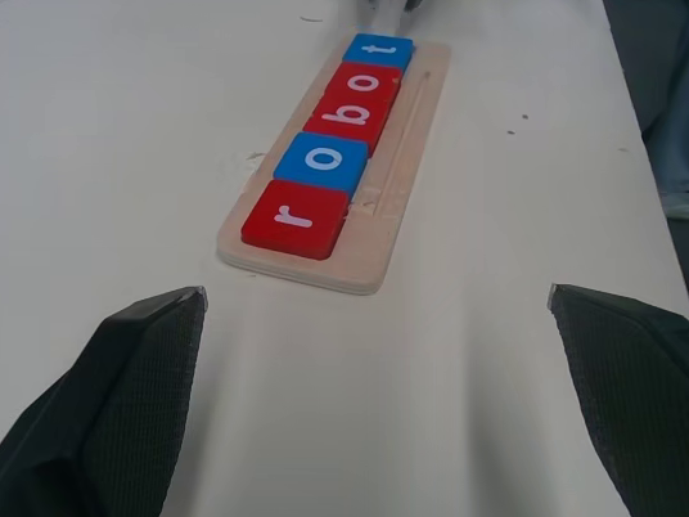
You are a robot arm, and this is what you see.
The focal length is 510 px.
**Question:** which one closer to camera, point [320, 315] or point [607, 381]? Answer in JSON.
**Answer:** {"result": "point [607, 381]"}

**Question:** How much farther into the scene does point [485, 328] lie than point [183, 414], in centimetres? Answer in JSON.
**Answer:** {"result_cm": 8.3}

**Question:** i need the depth for point [413, 322]
I need it in centimetres. Answer in JSON.
**Answer:** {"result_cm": 17.4}

**Question:** What distance separates point [270, 359] from the camera, in centimetres? Answer in JSON.
**Answer:** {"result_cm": 16.5}

**Question:** distance from camera to point [307, 363], in centimetres? Answer in JSON.
**Answer:** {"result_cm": 16.4}

